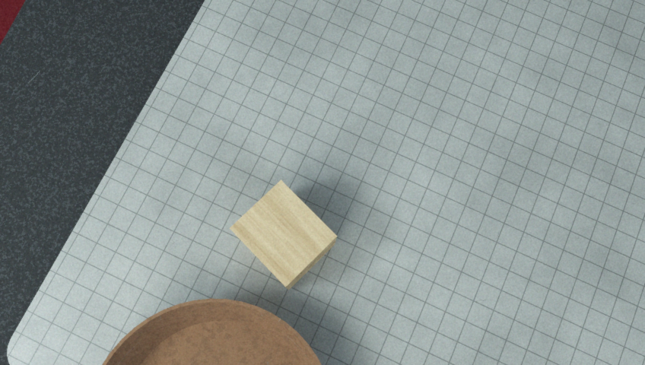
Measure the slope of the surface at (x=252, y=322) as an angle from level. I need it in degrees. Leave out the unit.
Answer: 67
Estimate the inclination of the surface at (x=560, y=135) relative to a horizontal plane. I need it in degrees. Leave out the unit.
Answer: 0
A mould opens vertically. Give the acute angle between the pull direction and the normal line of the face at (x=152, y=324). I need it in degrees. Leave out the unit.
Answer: 70
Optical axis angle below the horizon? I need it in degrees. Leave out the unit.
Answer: 77
